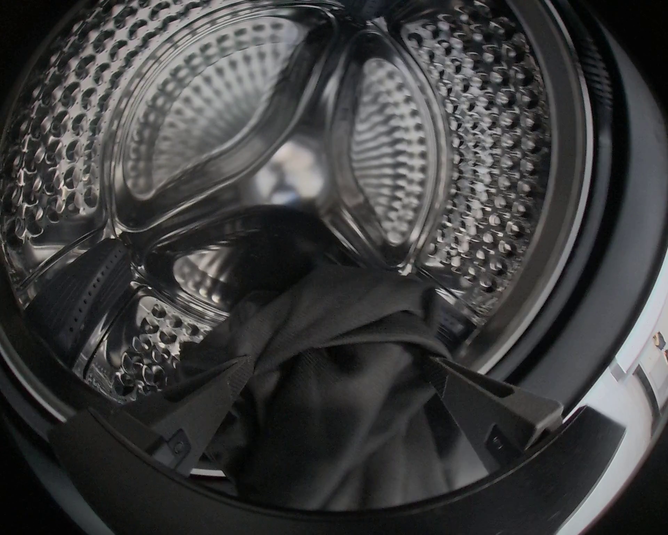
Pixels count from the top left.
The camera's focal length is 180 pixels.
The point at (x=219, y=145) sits 0.146 m from the camera.
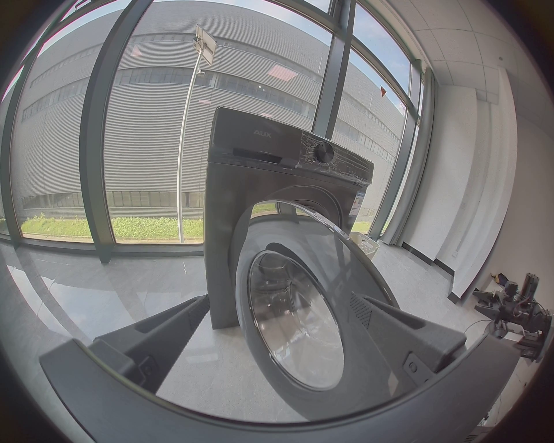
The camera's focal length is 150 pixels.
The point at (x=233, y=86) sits 0.680 m from the camera.
